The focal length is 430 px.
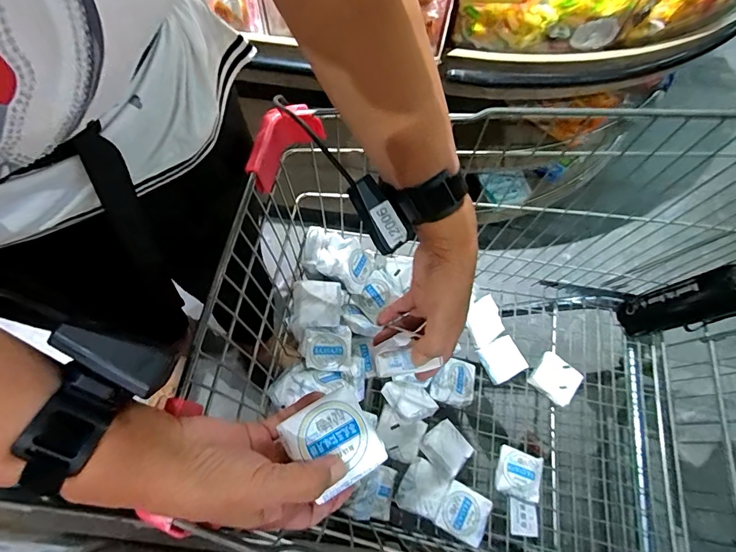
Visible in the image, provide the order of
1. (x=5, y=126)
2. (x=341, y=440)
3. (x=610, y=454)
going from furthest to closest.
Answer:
(x=610, y=454)
(x=341, y=440)
(x=5, y=126)

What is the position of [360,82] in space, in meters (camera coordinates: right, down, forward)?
(-0.006, -0.145, 0.325)

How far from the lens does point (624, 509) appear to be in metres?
0.649

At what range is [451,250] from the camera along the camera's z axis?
1.278ft

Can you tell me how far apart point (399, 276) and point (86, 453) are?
1.585ft

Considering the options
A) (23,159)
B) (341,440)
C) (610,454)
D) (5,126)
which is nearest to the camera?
(5,126)

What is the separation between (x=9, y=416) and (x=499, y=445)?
58.2 centimetres

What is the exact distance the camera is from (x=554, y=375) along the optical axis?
0.674m

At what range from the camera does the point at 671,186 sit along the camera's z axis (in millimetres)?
531

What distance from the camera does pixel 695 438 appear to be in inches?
24.86

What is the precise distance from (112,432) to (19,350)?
74mm

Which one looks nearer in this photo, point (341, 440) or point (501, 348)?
point (341, 440)

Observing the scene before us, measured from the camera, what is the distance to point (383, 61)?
311mm

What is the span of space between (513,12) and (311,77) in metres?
0.351

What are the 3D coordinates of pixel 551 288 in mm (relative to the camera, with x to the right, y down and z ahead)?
(322, 22, 756)

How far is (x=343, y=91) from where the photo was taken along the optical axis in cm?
33.7

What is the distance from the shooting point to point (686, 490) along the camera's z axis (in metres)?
0.620

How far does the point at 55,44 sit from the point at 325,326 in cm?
45.7

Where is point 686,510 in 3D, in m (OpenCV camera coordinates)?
(0.453, 0.334, 0.612)

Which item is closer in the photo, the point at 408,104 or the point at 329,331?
the point at 408,104

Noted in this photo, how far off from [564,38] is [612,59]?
102mm

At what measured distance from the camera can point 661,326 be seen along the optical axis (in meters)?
0.713

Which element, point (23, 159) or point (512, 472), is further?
point (512, 472)
